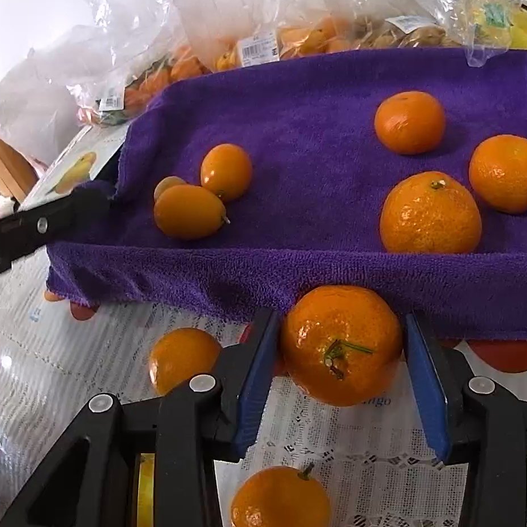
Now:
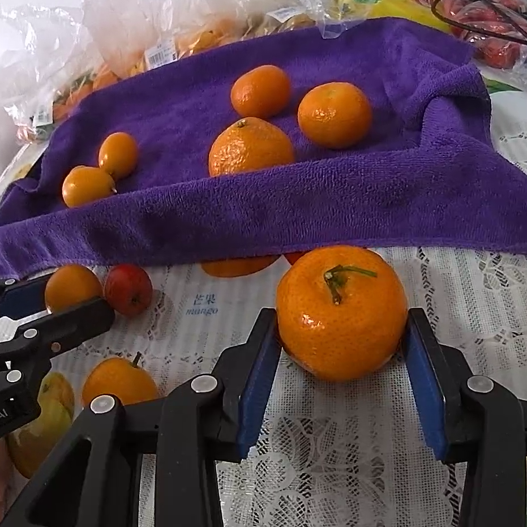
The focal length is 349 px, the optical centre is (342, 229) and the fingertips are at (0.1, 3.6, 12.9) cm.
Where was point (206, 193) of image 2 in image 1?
[407, 274]
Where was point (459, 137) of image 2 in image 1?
out of view
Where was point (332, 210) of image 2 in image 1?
out of view
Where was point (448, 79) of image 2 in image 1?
out of view
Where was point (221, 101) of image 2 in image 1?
[346, 118]
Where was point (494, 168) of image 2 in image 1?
out of view
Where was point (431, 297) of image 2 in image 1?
out of view
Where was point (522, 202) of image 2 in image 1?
out of view
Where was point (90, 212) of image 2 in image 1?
[217, 265]
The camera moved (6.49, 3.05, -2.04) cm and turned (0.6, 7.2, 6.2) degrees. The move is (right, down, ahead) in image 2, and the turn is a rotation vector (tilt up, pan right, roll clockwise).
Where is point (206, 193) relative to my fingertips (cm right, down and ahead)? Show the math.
Match in image 1: (407, 274)
Lens distortion: small
Corrected for the turn = (407, 274) rotated by (-0.6, -7.2, -6.2) degrees = (367, 272)
Parallax in x = 367 - 206 = 161 px
Pixels from centre = 367 - 342 = 25 px
Depth = (focal length * move right - pixels from centre * move ahead) / parallax = (349 * 6.49 - 25 * (-2.04)) / 161 = (2265.01 - (-51)) / 161 = 2316.01 / 161 = 14.4 cm
Right of the camera ≈ -5.9 cm
Down from the camera ≈ -1.6 cm
From the fingertips = (right, down, depth) - fingertips = (-5.9, -1.6, 14.4) - (0.1, 3.6, 12.9) = (-6.0, -5.2, 1.5) cm
Would closing now pinch that exact spot? no
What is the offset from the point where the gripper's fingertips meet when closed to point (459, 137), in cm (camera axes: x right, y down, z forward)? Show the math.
Match in image 1: out of view, so can't triangulate
Depth by eye ≈ 13.0 cm
Right of the camera ≈ 4.7 cm
Down from the camera ≈ -3.7 cm
From the fingertips = (right, down, depth) - fingertips = (4.7, -3.7, 13.0) - (0.1, 3.6, 12.9) = (4.6, -7.3, 0.1) cm
Would closing now pinch that exact spot? no
